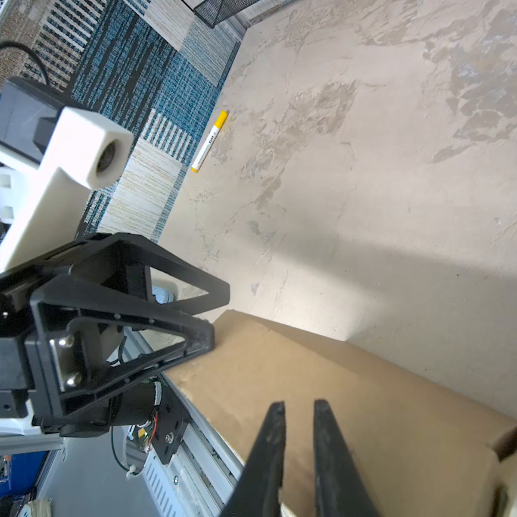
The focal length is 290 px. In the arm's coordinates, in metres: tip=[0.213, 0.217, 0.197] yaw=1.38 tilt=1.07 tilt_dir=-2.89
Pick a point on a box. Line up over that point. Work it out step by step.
Box: at (439, 453)
Where the gripper would land: (343, 420)
Gap right in the picture ≈ 0.033 m
Gap up in the picture ≈ -0.008 m
Picture right, in the arm's axes = (cos(yaw), sin(yaw)) = (cos(1.38), sin(1.38)) = (0.190, 0.982)
Picture up, in the arm's axes = (-sin(yaw), cos(yaw)) = (-0.982, 0.190)
Move = gap right * picture right + gap up * picture up = 0.033 * (0.190, 0.982) + (-0.008) * (-0.982, 0.190) = (0.014, 0.031) m
Target = tip + move = (0.213, 0.217) + (0.014, 0.031) = (0.227, 0.248) m
Distance to move = sqrt(0.014^2 + 0.031^2) = 0.034 m
Lined up before the move (within 0.02 m)? 0.034 >= 0.02, so no
